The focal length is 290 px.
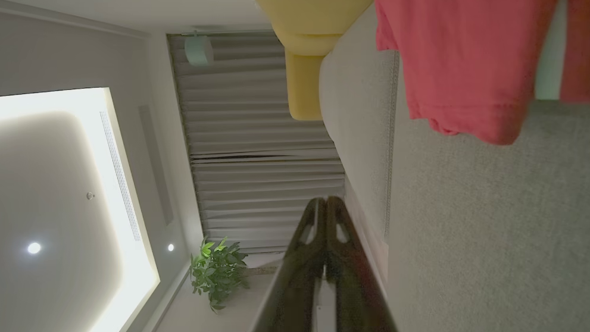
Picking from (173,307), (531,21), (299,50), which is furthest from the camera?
(173,307)

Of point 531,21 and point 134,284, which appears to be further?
point 134,284

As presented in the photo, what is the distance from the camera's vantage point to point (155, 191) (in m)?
3.680

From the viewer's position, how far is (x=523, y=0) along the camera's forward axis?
0.355 ft

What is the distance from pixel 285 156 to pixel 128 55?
2.001 m

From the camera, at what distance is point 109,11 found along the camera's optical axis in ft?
7.539

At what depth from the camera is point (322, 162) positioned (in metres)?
3.887

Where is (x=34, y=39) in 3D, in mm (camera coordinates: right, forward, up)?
(-1793, 2161, 873)

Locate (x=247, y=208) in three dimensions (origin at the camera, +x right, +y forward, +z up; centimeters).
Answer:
(-64.9, 414.1, -59.7)

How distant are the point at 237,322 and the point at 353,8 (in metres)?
3.205

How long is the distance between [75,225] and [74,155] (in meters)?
0.565

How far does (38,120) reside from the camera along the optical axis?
2.182 meters

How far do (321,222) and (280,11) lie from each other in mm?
1036

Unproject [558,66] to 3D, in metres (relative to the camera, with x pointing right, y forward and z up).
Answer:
(0.103, 0.105, 0.039)

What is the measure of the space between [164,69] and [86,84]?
3.407 feet

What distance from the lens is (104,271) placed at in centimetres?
275.2

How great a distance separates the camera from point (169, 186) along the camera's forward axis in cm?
397.9

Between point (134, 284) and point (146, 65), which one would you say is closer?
point (134, 284)

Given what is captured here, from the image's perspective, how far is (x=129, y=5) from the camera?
211.7 centimetres

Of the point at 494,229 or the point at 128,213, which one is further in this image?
the point at 128,213

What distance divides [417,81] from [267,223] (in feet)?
13.489

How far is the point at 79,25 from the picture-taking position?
96.39 inches

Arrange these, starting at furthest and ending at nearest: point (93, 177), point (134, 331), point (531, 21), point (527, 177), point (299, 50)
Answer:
point (134, 331) → point (93, 177) → point (299, 50) → point (527, 177) → point (531, 21)
